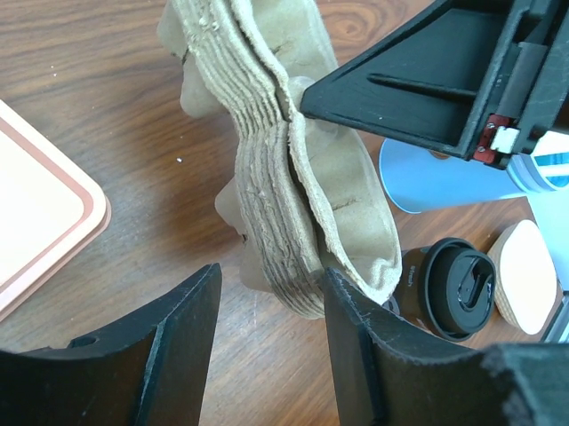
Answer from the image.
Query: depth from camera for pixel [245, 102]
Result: Approximately 16.3 cm.
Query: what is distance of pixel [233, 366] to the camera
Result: Depth: 28.7 cm.
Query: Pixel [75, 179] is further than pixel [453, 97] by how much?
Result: Close to 7.1 cm.
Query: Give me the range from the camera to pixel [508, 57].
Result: Maybe 12.8 cm.
